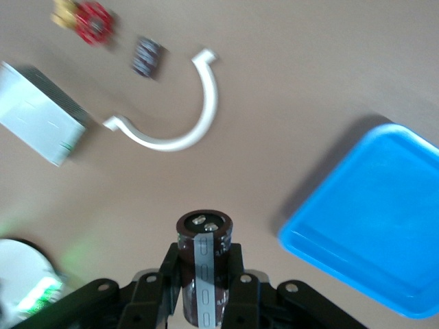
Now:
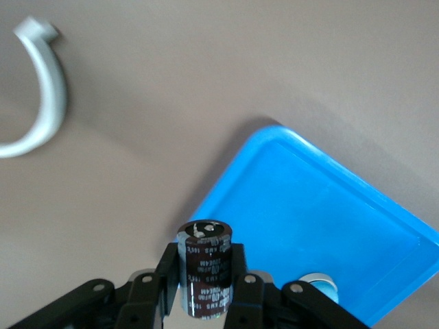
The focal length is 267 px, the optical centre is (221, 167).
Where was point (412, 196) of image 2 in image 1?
out of view
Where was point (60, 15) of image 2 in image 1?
[219, 43]
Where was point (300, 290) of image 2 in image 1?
on the gripper
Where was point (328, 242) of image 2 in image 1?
[427, 225]
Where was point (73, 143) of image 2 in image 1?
[217, 139]
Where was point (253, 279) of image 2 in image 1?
on the gripper
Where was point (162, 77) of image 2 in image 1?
[294, 86]
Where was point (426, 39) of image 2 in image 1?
out of view
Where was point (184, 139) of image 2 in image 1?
[307, 135]
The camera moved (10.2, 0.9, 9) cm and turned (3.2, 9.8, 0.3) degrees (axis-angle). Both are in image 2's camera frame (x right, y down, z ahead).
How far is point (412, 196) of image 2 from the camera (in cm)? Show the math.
Same point in image 1: out of view, so can't triangulate
Depth by eye: about 35.8 cm
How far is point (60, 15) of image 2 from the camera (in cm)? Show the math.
Same point in image 1: (219, 43)
Lens distortion: small
Corrected for the turn = (219, 43) rotated by (-3.2, -9.8, -0.3) degrees = (173, 59)
Shift in x = 173 - 60 = 113 px
Pixels from centre = 173 - 221 = -48 px
Depth = (focal length * move right - pixels from centre * move ahead) / shift = (267 * 10.2 - (-48) * 9) / 113 = (2723.4 - (-432)) / 113 = 3155.4 / 113 = 27.9 cm
